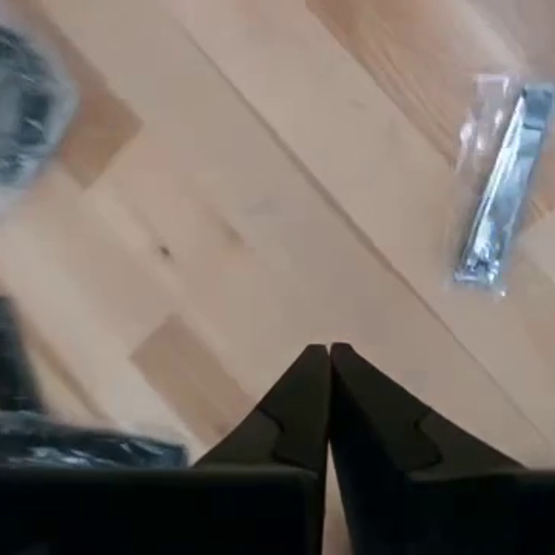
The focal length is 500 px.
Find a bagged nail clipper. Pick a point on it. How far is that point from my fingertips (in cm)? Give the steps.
Where the fingertips would meet: at (329, 364), depth ≈ 10.9 cm
Bagged nail clipper: at (512, 114), depth ≈ 19.2 cm
Forward = object depth - fingertip depth = 19.2 - 10.9 = 8.3 cm
Right of the fingertips ≈ 7.9 cm
Down from the fingertips ≈ -8.2 cm
Distance = sqrt(forward^2 + right^2 + down^2) = sqrt(8.3^2 + 7.9^2 + (-8.2)^2) = 14.1 cm
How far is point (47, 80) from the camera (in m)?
0.234
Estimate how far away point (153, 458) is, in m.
0.260
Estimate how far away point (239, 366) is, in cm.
24.0
